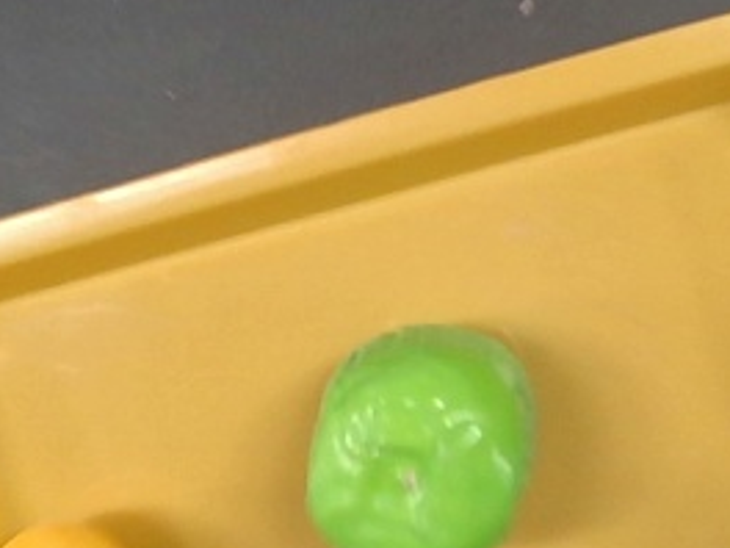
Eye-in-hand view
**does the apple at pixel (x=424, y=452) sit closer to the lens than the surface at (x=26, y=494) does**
yes

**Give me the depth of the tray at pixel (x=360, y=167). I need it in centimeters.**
about 32.3 cm

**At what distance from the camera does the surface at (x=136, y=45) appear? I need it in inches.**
about 13.9 in

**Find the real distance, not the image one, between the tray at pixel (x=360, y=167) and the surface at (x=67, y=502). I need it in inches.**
about 6.0 in

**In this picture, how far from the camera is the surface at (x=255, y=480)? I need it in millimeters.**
about 355 mm

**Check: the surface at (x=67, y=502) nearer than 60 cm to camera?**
yes

